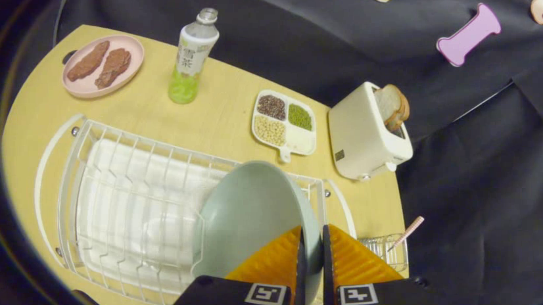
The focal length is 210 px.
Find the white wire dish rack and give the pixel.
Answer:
(134, 210)

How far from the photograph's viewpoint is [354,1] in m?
0.37

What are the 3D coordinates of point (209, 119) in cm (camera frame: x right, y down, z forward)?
(-13.6, -7.9, 43.8)

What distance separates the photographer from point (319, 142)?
56.0cm

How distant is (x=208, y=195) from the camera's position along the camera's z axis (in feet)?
1.13

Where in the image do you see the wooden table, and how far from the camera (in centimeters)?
[154,108], 38.6 centimeters

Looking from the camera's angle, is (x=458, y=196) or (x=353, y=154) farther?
(x=458, y=196)

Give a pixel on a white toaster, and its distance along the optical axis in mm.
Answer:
[365,137], 420 mm

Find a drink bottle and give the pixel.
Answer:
[192,56]

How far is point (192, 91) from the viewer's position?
39.3 centimetres

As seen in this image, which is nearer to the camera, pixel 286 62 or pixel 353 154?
pixel 353 154

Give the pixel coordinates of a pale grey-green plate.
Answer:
(249, 216)

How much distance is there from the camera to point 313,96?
720 millimetres

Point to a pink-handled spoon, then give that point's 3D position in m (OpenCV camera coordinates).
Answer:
(407, 231), at (0.259, 0.187, 0.327)

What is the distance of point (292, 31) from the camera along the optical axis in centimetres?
48.9

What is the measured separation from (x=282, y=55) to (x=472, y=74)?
2.364 feet

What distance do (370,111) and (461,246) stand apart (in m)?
0.75

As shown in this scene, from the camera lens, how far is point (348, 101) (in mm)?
519

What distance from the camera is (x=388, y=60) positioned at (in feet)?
1.74

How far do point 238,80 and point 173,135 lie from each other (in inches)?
10.43

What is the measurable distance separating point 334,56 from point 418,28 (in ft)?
0.94

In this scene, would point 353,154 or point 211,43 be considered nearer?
point 211,43

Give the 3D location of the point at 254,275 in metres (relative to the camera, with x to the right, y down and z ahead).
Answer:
(-0.012, 0.069, 0.088)
